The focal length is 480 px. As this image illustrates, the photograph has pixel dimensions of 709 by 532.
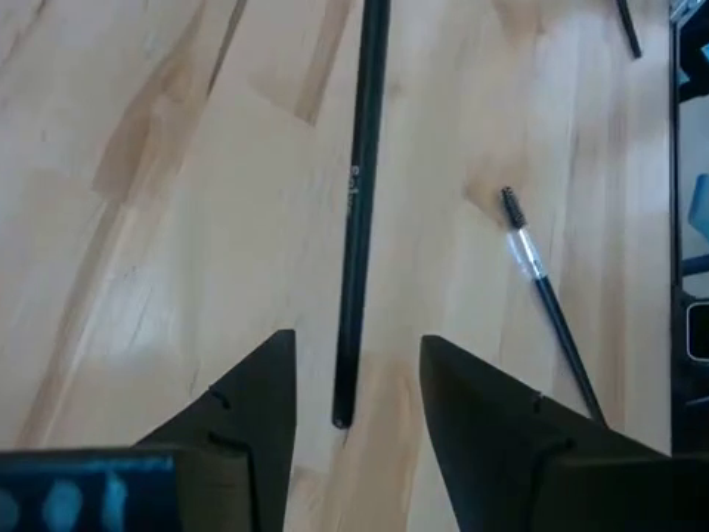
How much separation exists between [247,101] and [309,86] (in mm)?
31

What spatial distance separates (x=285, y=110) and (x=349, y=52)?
4.9 centimetres

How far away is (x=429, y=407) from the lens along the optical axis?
0.322ft

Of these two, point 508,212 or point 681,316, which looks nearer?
point 508,212

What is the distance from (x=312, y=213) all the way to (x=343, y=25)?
9.1 centimetres

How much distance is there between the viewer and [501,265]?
0.25m

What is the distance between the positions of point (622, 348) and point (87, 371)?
313 mm

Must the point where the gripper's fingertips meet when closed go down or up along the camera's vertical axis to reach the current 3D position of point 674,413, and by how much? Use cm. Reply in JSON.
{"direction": "down", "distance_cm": 8.5}

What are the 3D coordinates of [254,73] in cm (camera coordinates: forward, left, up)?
(18.1, 3.9, 7.4)

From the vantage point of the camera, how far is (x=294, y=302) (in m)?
0.18

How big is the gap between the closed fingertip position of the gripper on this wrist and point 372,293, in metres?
0.09

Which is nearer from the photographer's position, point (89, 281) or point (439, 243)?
point (89, 281)

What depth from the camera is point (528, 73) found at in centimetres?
30.4

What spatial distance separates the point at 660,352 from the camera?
1.155 feet

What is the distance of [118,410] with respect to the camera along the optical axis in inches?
5.29

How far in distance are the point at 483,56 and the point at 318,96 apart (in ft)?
0.42

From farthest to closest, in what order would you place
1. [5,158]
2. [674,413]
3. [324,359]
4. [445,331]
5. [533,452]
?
[674,413], [445,331], [324,359], [5,158], [533,452]

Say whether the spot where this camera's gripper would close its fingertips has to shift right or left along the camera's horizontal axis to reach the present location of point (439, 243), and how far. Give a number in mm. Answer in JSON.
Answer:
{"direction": "right", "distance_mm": 37}

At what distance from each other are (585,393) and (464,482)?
23.1 cm

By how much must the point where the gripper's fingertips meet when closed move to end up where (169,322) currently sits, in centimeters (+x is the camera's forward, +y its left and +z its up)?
(3.7, 6.1, 0.2)

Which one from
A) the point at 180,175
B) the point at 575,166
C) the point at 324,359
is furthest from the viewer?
the point at 575,166

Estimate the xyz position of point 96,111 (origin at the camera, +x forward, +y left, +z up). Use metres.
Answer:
(0.144, 0.081, 0.048)

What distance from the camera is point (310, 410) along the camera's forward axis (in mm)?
173

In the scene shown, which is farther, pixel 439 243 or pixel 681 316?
pixel 681 316

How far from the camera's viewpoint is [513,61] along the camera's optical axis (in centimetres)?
29.5

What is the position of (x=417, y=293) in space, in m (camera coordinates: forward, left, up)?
(0.215, -0.027, -0.012)

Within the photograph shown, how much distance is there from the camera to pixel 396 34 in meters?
0.23
